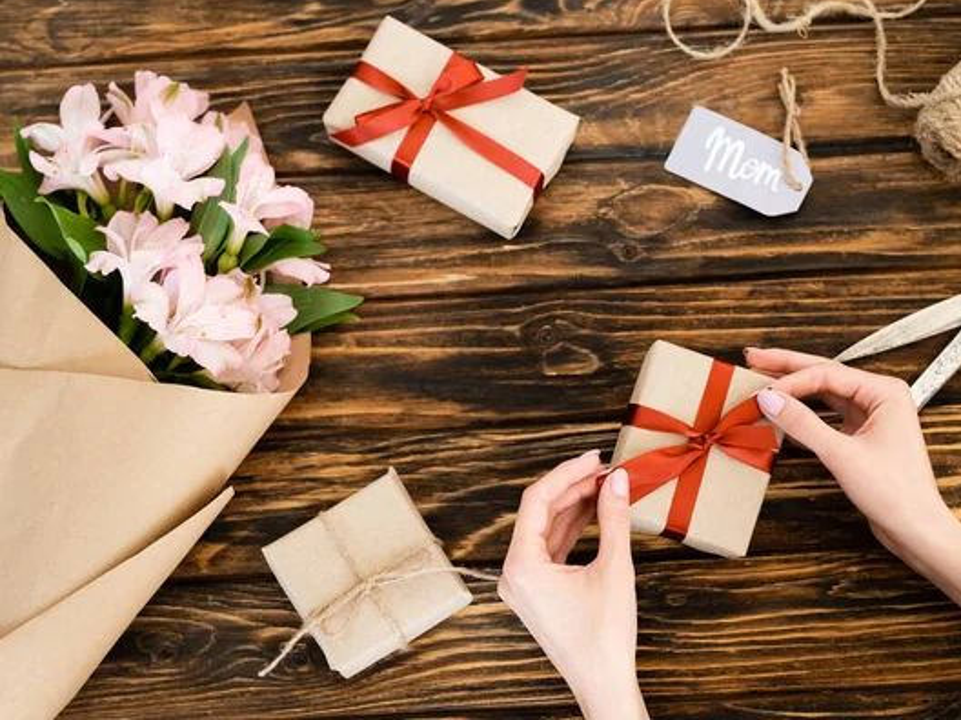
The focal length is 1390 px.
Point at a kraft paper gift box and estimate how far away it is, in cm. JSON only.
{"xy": [443, 140], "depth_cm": 85.2}
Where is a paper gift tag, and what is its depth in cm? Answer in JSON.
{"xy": [738, 164], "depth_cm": 88.2}
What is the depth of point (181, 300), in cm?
71.3
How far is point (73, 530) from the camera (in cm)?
74.5
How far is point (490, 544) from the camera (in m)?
0.843
